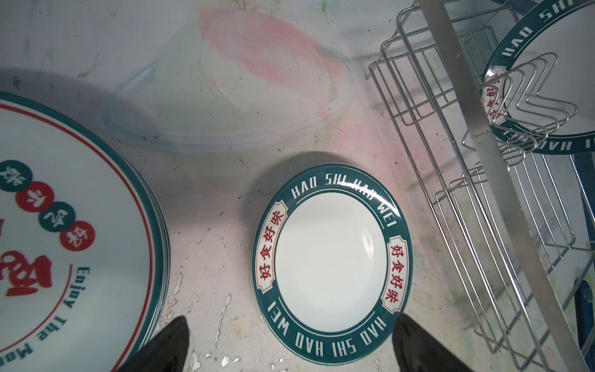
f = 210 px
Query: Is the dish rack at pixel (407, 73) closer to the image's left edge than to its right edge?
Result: no
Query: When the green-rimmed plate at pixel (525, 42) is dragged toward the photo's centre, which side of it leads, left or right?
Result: left
